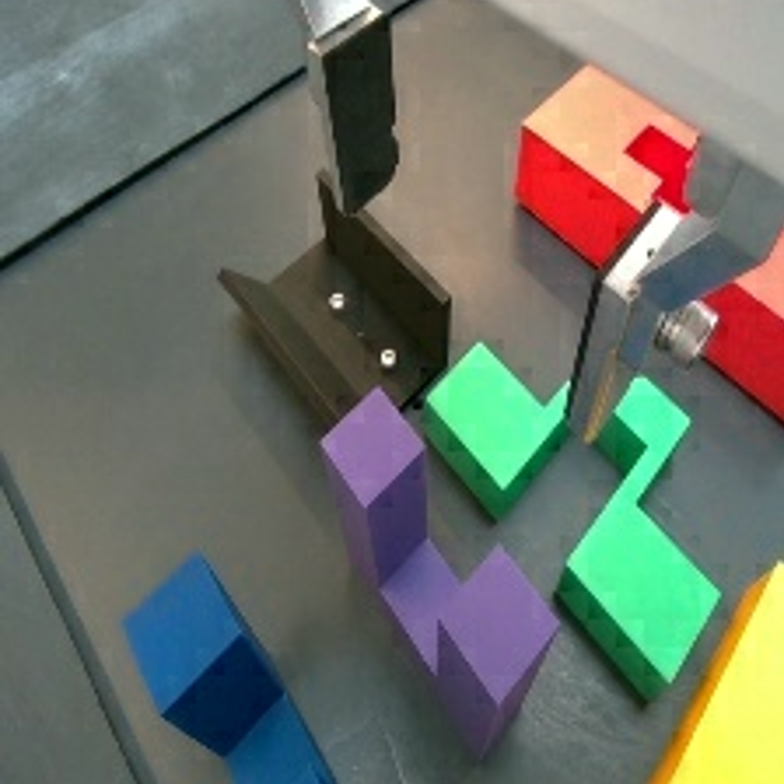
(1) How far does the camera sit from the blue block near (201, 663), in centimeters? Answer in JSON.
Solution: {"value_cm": 17.8}
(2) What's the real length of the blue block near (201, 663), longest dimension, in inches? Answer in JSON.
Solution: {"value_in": 2.6}
